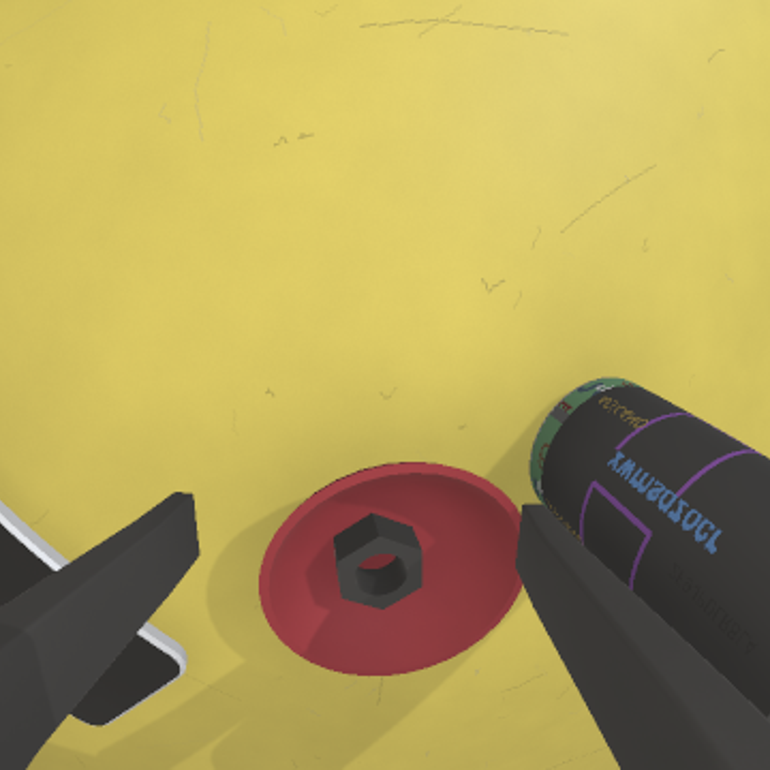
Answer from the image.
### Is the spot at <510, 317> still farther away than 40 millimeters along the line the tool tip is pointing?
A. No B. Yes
A. No

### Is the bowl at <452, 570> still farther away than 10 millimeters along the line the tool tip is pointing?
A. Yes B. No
A. Yes

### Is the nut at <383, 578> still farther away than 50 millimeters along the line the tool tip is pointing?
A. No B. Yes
A. No

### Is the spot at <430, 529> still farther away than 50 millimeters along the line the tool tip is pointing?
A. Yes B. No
B. No

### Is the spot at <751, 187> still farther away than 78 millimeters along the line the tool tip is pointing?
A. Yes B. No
B. No

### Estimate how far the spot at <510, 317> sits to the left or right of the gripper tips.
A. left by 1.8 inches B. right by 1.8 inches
B. right by 1.8 inches

